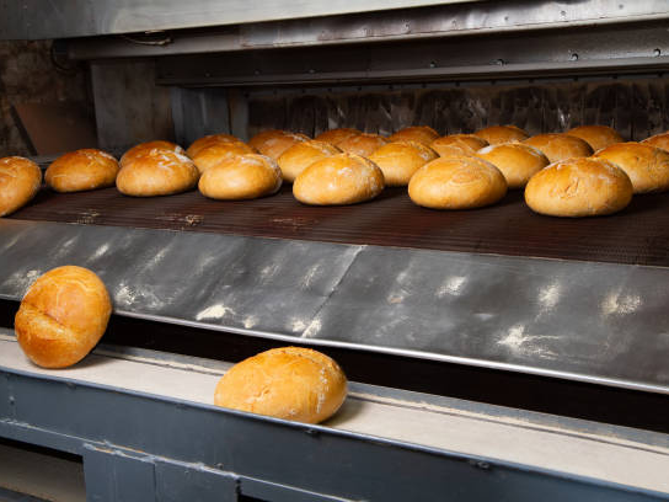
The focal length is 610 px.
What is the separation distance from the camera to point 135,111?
417 cm

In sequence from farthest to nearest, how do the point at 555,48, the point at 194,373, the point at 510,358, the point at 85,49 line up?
the point at 85,49, the point at 555,48, the point at 194,373, the point at 510,358

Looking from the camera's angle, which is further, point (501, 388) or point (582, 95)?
point (582, 95)

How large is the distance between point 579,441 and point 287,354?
633 mm

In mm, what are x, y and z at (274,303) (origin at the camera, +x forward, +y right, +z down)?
(1641, -160, 140)

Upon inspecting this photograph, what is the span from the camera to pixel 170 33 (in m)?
2.72

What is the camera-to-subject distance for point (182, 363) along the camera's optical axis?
5.28 feet

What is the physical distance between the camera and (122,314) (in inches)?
69.5

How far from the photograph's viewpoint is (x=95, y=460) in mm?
1352

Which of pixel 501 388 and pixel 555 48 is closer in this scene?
pixel 501 388

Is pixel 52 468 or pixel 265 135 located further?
pixel 265 135

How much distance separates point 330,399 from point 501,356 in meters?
0.38

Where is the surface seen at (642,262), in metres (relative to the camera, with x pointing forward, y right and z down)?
(1.44, 0.73, 0.03)

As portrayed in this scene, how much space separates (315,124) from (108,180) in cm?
135

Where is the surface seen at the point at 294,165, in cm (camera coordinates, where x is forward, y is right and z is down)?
(257, -17, -36)

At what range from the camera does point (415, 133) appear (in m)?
2.94

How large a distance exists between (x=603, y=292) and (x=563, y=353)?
0.20 meters

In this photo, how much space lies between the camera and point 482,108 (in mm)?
3152

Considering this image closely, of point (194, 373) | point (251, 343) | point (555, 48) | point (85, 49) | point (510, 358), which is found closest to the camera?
point (510, 358)

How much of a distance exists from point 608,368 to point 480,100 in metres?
2.18

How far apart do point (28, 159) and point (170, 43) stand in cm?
87

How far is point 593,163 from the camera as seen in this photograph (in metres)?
1.89

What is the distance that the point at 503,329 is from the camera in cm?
137
